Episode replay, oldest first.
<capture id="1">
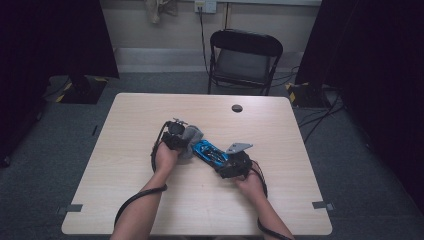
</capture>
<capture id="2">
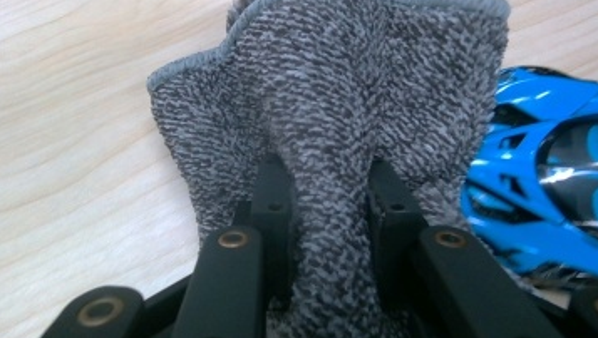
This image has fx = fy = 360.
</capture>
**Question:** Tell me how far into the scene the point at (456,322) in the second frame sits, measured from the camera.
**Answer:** approximately 5.3 cm

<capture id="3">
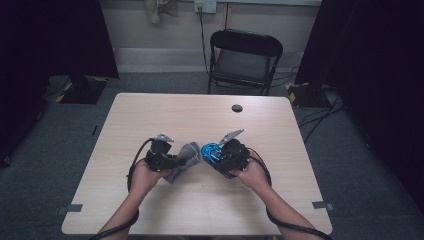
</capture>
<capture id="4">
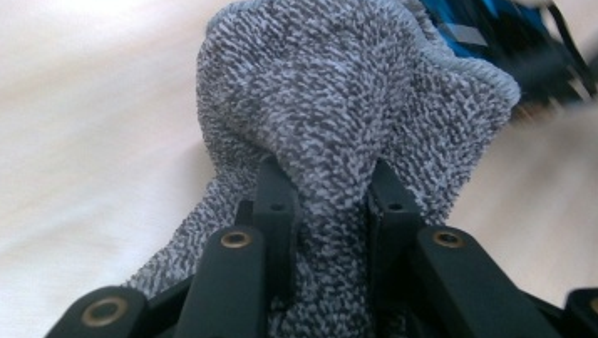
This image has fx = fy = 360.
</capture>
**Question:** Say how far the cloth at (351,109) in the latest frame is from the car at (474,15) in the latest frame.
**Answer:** approximately 12.1 cm

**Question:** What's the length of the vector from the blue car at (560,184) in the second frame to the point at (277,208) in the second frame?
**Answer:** approximately 8.4 cm

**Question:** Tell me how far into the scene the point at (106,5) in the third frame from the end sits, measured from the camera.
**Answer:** approximately 14.1 cm

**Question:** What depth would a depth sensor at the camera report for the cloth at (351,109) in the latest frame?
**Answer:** approximately 8.2 cm

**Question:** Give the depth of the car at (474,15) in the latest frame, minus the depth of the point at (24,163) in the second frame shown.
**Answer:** 4.5 cm

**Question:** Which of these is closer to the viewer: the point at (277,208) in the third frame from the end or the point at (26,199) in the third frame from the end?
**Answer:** the point at (277,208) in the third frame from the end

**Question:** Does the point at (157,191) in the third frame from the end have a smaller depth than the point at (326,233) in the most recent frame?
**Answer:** no

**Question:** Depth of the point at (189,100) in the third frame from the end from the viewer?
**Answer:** approximately 9.7 cm

